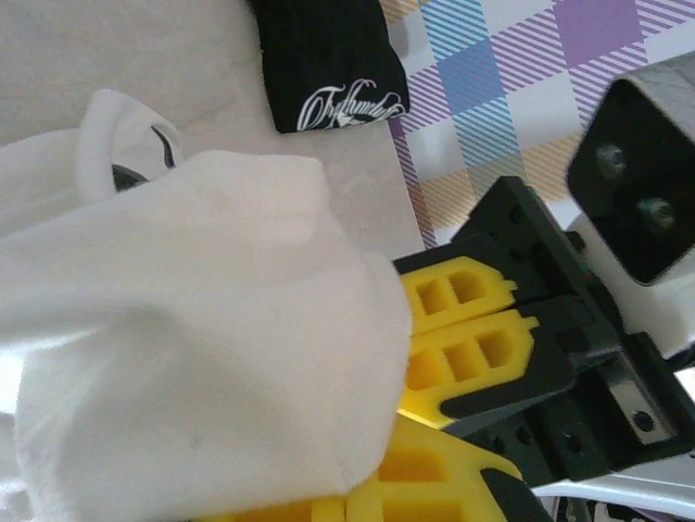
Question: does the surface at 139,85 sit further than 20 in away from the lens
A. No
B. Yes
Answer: A

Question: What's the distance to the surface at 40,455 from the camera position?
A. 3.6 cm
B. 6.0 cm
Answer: B

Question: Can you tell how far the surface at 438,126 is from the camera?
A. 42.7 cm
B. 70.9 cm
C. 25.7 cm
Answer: B

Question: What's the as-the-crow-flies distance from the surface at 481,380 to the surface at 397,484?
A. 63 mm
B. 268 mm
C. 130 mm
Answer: A

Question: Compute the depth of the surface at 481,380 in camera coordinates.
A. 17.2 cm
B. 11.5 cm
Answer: B

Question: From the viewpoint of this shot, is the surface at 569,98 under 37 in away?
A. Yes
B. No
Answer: A

